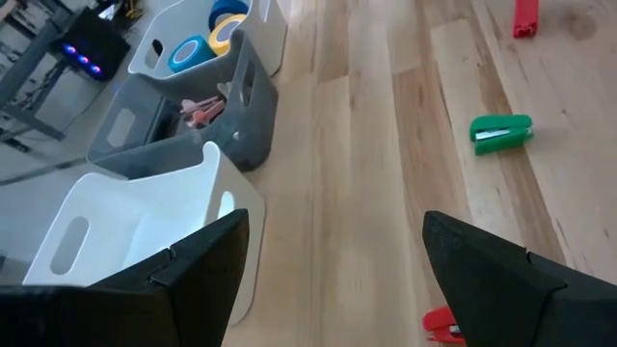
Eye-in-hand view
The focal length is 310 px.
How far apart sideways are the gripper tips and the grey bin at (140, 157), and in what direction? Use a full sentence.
Centering the tool tip on the grey bin at (140, 157) calls for a sideways translation of 7.0 inches left.
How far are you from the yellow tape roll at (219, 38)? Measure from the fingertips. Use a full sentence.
The yellow tape roll at (219, 38) lies roughly 14.8 inches from the fingertips.
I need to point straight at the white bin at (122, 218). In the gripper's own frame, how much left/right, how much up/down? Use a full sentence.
To center the white bin at (122, 218) on the tool axis, the gripper moves 8.9 inches left and 4.4 inches down.
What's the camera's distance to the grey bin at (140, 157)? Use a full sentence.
From the lens, the grey bin at (140, 157) is about 12.0 inches away.
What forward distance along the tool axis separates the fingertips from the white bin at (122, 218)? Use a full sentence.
The fingertips would draw even with the white bin at (122, 218) after a forward move of 8.7 inches.
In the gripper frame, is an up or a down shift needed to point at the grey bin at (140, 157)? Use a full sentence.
For pointing at the grey bin at (140, 157), the required vertical shift in the end effector's frame is down.
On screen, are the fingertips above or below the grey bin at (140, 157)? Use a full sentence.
In the camera image, the fingertips are below the grey bin at (140, 157).
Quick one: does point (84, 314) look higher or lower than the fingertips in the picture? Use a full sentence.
Point (84, 314) is lower in the picture.
